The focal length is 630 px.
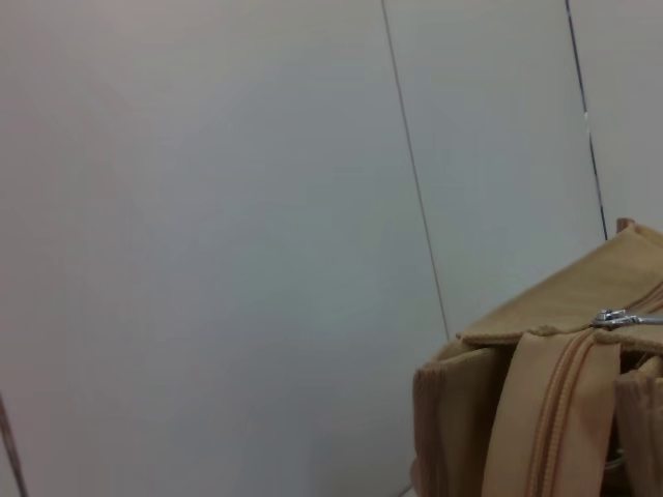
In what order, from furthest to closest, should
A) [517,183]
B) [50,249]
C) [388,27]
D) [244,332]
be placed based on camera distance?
[517,183], [388,27], [244,332], [50,249]

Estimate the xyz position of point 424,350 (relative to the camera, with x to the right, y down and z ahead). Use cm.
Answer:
(9.9, 9.9, 62.7)

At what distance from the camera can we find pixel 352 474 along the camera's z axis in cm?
54.9

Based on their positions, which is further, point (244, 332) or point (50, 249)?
point (244, 332)

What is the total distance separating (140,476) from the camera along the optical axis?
41.2 centimetres

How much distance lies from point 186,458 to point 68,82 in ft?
0.84

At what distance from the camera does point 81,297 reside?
15.33 inches

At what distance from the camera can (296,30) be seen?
20.44 inches

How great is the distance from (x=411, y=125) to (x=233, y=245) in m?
0.25

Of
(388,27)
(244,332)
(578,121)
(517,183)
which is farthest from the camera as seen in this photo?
(578,121)

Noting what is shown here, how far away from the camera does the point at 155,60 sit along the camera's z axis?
0.43 meters

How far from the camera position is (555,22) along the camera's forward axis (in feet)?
2.83

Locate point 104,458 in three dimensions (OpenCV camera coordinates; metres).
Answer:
(-0.137, 0.129, 0.396)

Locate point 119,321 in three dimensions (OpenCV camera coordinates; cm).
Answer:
(-13.1, 4.5, 40.6)

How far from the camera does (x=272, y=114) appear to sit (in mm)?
498

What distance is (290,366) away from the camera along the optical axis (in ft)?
1.65

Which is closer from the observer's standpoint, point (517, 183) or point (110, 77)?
point (110, 77)

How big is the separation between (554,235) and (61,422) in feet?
2.17

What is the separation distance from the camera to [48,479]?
372 mm

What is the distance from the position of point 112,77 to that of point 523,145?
1.768 feet

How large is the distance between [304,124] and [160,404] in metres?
0.25

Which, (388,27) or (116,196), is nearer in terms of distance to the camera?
(116,196)

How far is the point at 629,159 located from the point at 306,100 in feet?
1.94
